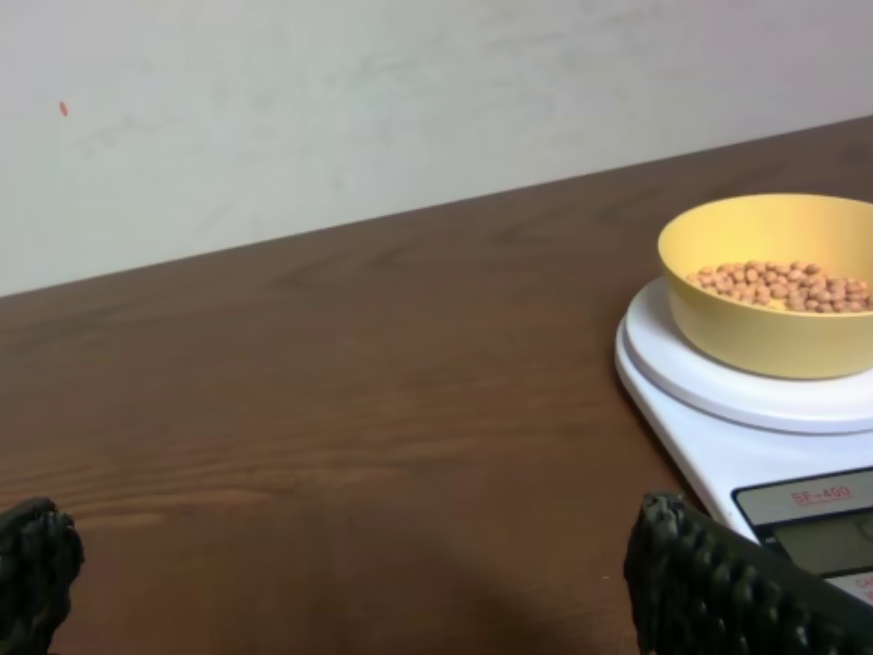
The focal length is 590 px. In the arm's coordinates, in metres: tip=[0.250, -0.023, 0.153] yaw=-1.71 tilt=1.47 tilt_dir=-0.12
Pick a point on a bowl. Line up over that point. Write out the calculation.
Bowl: at (855, 237)
Going straight down, the gripper lands: below the picture
Gap right in the picture ≈ 0.249 m
Gap up in the picture ≈ 0.221 m
Picture right, in the arm's axes = (cos(yaw), sin(yaw)) = (cos(-1.71), sin(-1.71)) = (-0.139, -0.990)
Picture up, in the arm's axes = (-sin(yaw), cos(yaw)) = (0.990, -0.139)
Move = gap right × picture right + gap up × picture up = 0.249 × (-0.139, -0.990) + 0.221 × (0.990, -0.139) = (0.184, -0.277) m
Goal = tip + move = (0.250, -0.023) + (0.184, -0.277) = (0.434, -0.300) m
Length of the move = √(0.184² + (-0.277)²) = 0.333 m
Lined up to begin with (within 0.02 m)? 0.333 ≥ 0.02, so no
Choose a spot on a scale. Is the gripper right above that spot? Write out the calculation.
Scale: at (802, 453)
Going straight down, the gripper lands: below the picture
Gap right in the picture ≈ 0.176 m
Gap up in the picture ≈ 0.126 m
Picture right, in the arm's axes = (cos(yaw), sin(yaw)) = (cos(-1.71), sin(-1.71)) = (-0.139, -0.990)
Picture up, in the arm's axes = (-sin(yaw), cos(yaw)) = (0.990, -0.139)
Move = gap right × picture right + gap up × picture up = 0.176 × (-0.139, -0.990) + 0.126 × (0.990, -0.139) = (0.100, -0.192) m
Goal = tip + move = (0.250, -0.023) + (0.100, -0.192) = (0.350, -0.215) m
Length of the move = √(0.100² + (-0.192)²) = 0.216 m
Lined up (within 0.02 m)? 0.216 ≥ 0.02, so no
